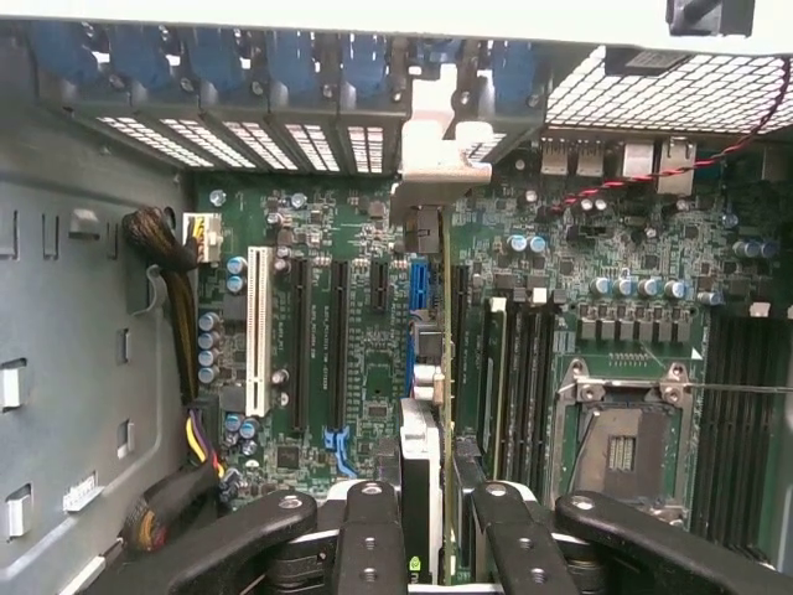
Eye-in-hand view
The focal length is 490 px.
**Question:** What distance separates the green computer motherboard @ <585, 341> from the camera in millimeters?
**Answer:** Roughly 262 millimeters from the viewpoint.

